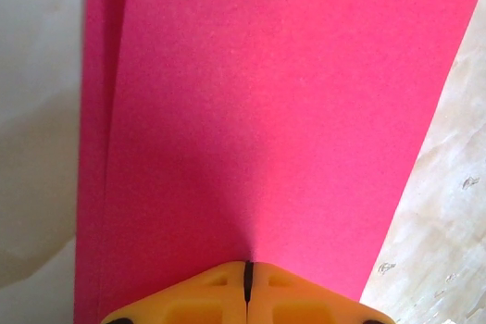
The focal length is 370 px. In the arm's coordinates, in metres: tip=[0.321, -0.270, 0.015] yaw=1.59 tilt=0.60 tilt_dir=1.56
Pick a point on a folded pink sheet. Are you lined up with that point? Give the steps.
Folded pink sheet: pixel (269, 99)
Going straight down, the gripper lands at: (244, 277)
Offset right in the image: about 0.005 m
Offset up in the image: about 0.048 m
Image right, in the arm's axes = (cos(yaw), sin(yaw)) = (cos(1.59), sin(1.59)) = (-0.019, 1.000)
Image up, in the arm's axes = (-sin(yaw), cos(yaw)) = (-1.000, -0.019)
Move = offset right * image right + offset up * image up = 0.005 * (-0.019, 1.000) + 0.048 * (-1.000, -0.019) = (-0.048, 0.004) m
New position = tip + move = (0.321, -0.270) + (-0.048, 0.004) = (0.273, -0.266) m
Distance to move = sqrt((-0.048)^2 + 0.004^2) = 0.048 m
Lined up (within 0.02 m)? 0.048 >= 0.02, so no
